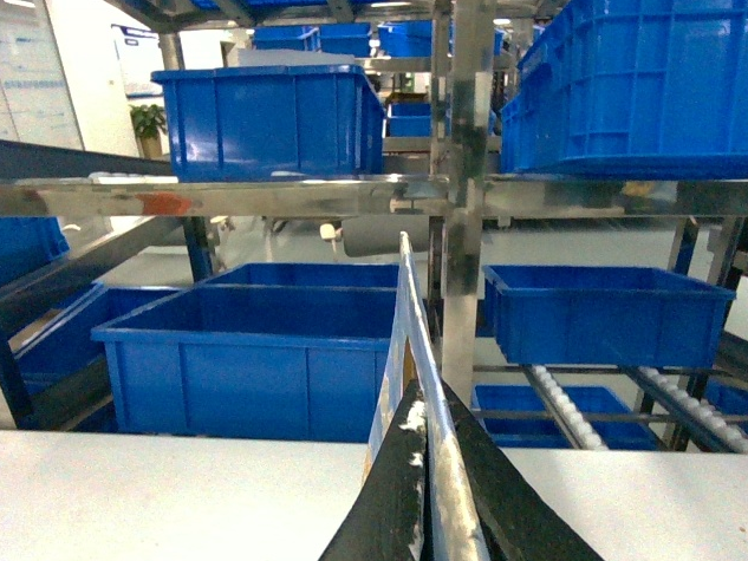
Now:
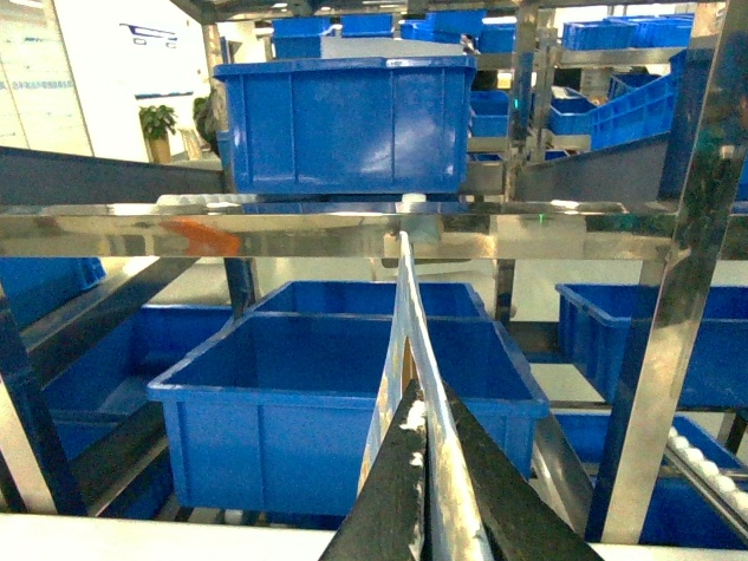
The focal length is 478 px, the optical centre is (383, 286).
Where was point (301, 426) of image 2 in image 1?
[214, 361]
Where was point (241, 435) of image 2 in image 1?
[167, 368]
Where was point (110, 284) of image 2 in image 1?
[73, 255]
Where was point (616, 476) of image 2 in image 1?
hidden
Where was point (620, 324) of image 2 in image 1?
[515, 293]
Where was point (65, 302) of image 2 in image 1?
[34, 270]
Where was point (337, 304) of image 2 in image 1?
[287, 282]
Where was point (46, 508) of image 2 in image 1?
[9, 426]
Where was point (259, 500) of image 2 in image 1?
[183, 423]
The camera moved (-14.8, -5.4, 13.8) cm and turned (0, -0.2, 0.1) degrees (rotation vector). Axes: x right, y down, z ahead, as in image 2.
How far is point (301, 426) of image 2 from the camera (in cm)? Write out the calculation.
Match in image 1: (214, 361)
Lens distortion: small
With the camera's turn undone = (214, 361) rotated by (0, 0.2, -0.1) degrees = (216, 361)
Parallax in x = 216 - 301 = -85 px
Pixels from centre = 216 - 383 = -167 px
Depth = (focal length * move right - pixels from centre * move ahead) / parallax = (478 * (-14.8) - (-167) * 13.8) / (-85) = (-7074.4 - (-2304.6)) / (-85) = -4769.8 / (-85) = 56.1 cm
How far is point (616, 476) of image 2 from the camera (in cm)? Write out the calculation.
Match in image 1: hidden, so can't triangulate
Depth: about 45.4 cm
